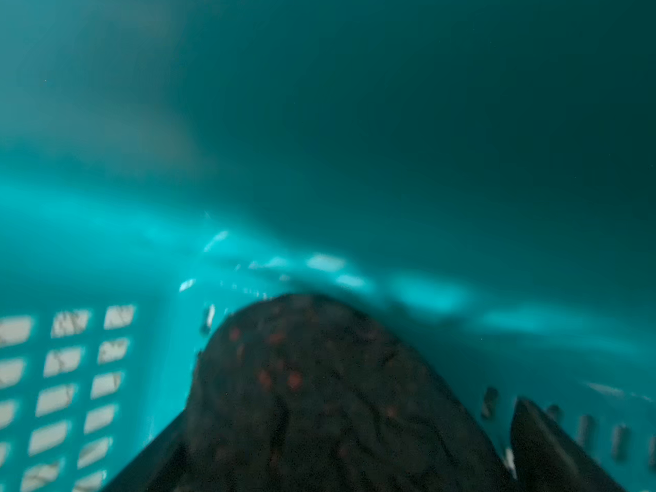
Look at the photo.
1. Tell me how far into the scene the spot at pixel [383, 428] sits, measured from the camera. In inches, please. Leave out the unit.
3.0
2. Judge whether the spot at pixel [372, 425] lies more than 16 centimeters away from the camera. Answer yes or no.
No
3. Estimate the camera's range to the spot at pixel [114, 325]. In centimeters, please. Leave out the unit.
12.3
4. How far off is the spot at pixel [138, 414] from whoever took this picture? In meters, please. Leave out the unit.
0.136
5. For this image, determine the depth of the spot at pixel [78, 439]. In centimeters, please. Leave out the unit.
12.3
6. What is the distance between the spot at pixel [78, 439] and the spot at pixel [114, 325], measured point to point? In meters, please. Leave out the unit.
0.034
